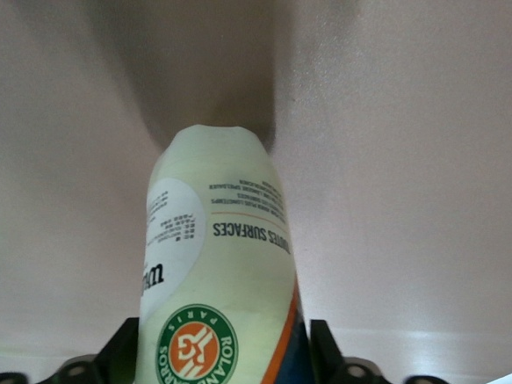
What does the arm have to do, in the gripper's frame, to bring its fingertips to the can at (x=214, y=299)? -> Looks like 1 mm left, 38 mm up and 47 mm back.
